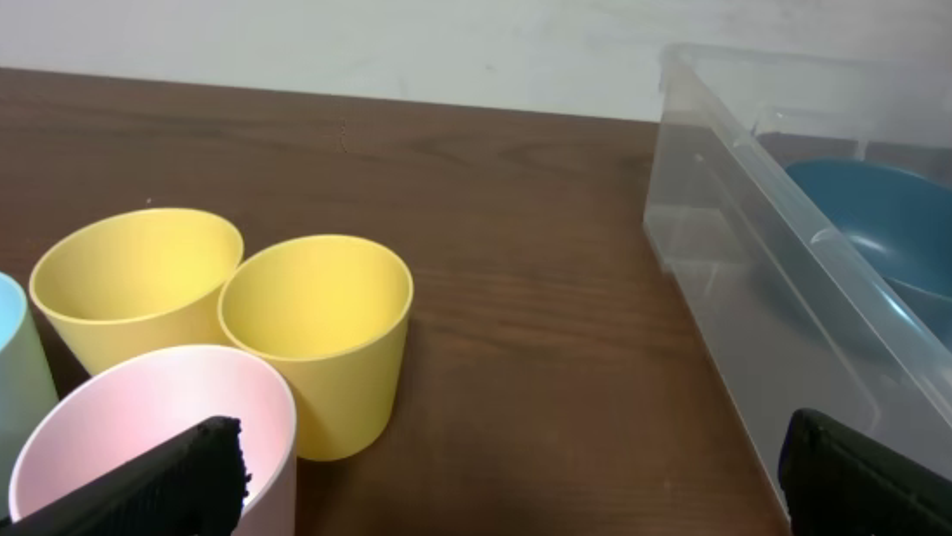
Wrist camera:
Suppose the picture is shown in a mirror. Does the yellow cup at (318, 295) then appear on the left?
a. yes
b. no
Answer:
b
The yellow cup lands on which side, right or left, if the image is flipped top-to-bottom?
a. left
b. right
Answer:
a
